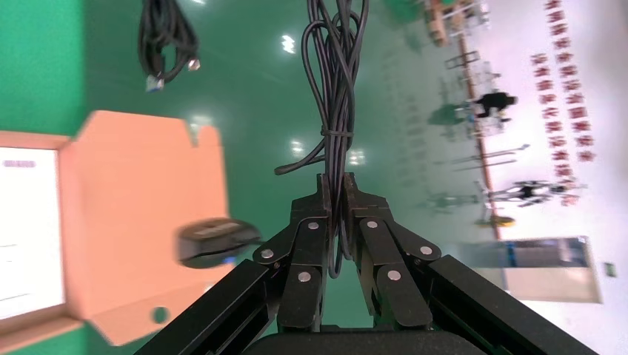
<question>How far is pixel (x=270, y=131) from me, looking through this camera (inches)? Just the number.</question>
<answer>32.1</answer>
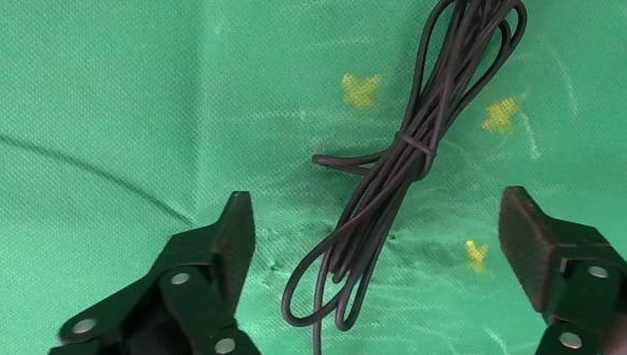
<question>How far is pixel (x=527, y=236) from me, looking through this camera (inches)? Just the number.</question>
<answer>5.2</answer>
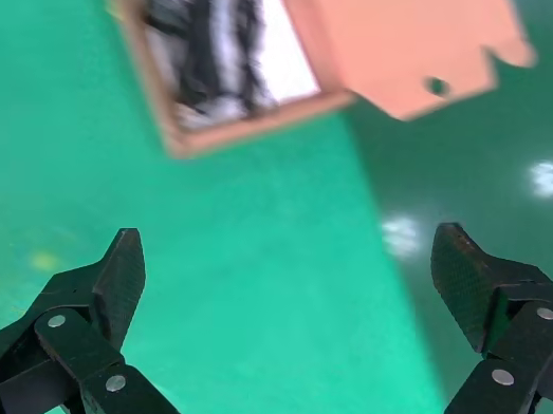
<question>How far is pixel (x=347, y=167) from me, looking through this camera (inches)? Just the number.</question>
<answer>19.5</answer>
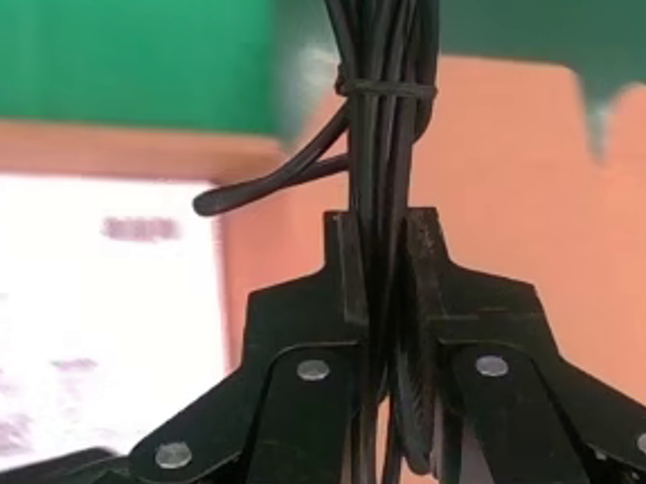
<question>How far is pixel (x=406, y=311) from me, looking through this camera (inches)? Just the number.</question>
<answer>5.6</answer>
